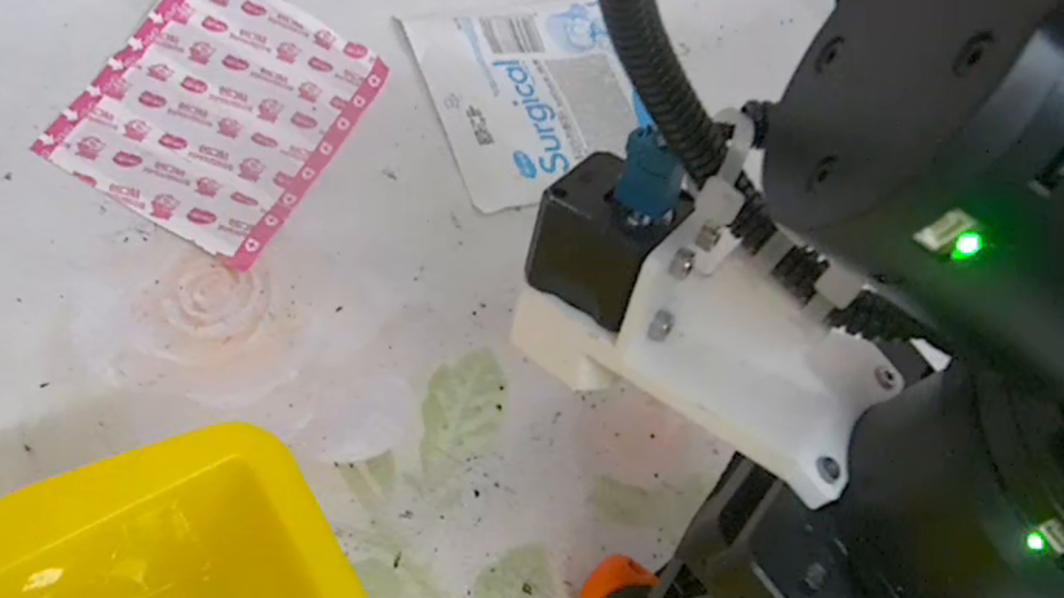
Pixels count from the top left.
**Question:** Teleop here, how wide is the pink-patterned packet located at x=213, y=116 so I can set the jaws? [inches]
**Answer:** ~3.4 in.

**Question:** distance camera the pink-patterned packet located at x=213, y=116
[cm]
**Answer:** ~38.4 cm.

